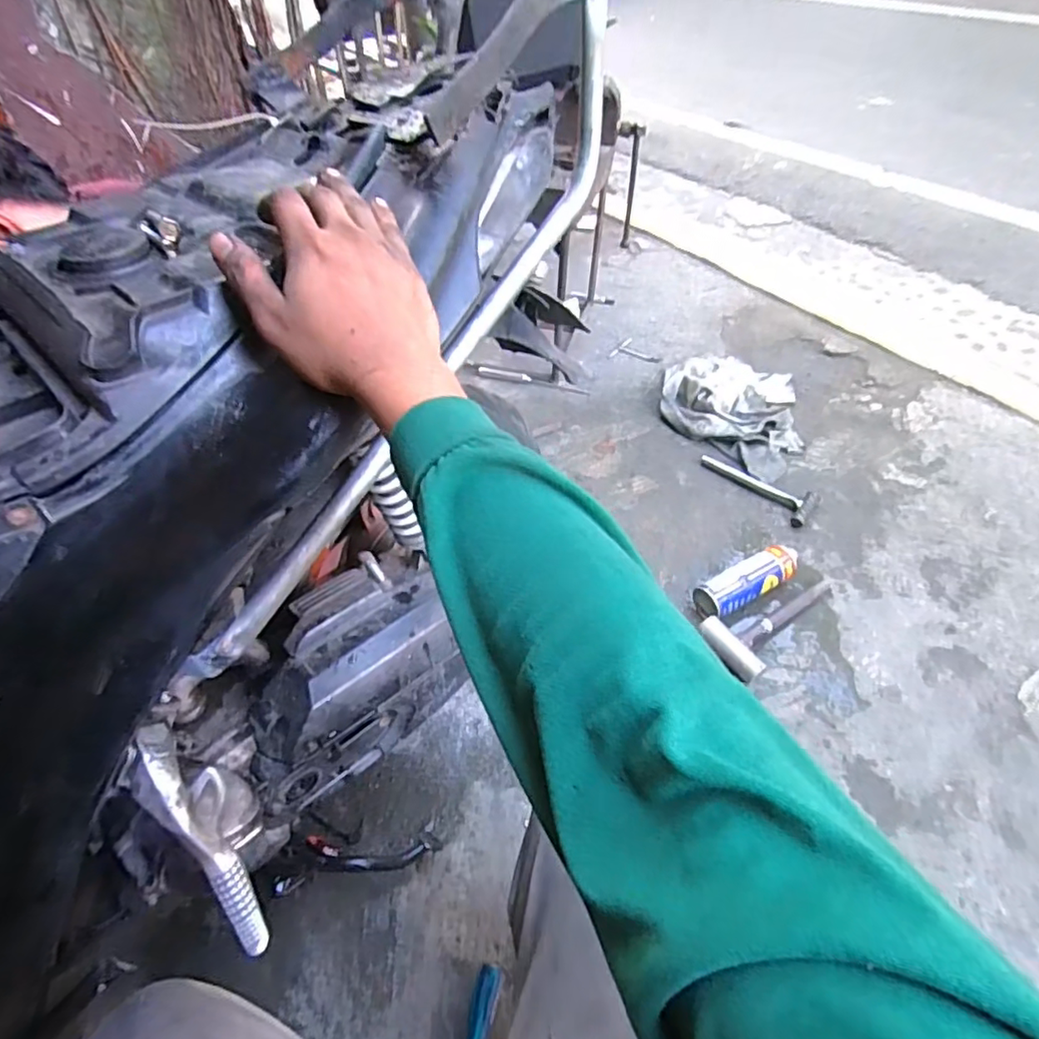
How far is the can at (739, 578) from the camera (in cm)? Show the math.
Edge pixels: (695, 611), (796, 552)
Actual size parallel to the image plane ≈ 21.2 cm
Size in the image = √((796 - 695)² + (611 - 552)²) = 117 px
Focal length ≈ 600 px
Distance = focal length · actual size / size in the image = 600 · 21.2 / 117 = 108.7 cm
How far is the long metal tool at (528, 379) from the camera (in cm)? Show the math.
Edge pixels: (470, 370), (587, 388)
Actual size parallel to the image plane ≈ 30.9 cm
Size in the image = √((587 - 470)² + (388 - 370)²) = 118 px
Distance = focal length · actual size / size in the image = 600 · 30.9 / 118 = 157.1 cm
